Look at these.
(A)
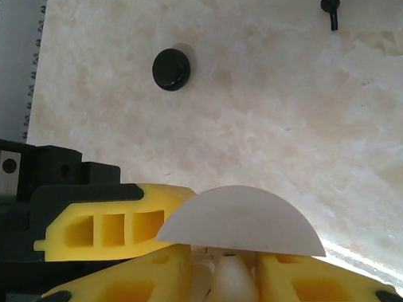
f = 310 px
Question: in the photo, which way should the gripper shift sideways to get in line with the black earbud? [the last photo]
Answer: Right.

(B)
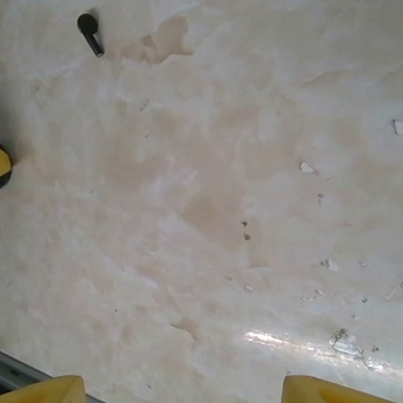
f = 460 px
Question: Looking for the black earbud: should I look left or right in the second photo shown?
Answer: Left.

